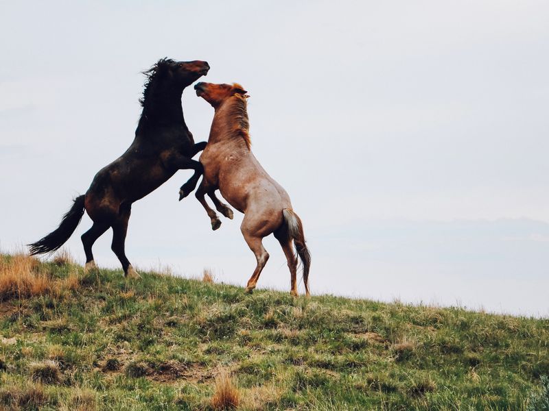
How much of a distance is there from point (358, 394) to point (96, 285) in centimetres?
929

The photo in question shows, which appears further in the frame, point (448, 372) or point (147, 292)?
point (147, 292)

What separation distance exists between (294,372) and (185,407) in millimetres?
2183

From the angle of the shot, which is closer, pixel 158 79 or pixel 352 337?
pixel 352 337

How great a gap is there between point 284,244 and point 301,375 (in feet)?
20.2

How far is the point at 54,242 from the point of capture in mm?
27656

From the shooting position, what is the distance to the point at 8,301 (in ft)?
79.5

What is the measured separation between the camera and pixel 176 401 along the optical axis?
54.3ft

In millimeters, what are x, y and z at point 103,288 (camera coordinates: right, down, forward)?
(-3078, 1499, 24797)

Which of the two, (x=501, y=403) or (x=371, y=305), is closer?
(x=501, y=403)

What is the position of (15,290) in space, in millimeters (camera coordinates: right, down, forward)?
(-4610, 1520, 24547)

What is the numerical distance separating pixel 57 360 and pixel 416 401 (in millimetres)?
5341

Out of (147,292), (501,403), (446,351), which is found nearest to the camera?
(501,403)

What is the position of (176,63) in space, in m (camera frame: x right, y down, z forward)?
(-1.82, -2.65, 25.66)

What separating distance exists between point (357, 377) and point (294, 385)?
3.57ft

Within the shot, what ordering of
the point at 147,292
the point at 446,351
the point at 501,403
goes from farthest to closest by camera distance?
the point at 147,292 → the point at 446,351 → the point at 501,403

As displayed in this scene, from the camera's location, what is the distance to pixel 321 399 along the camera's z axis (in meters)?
16.6

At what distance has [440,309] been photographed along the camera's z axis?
971 inches

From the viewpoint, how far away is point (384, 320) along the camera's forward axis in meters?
22.6

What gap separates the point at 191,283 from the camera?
1026 inches

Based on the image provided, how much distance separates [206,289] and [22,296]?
3299 mm

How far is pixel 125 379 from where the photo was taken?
59.8 feet

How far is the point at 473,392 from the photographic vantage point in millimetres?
17266
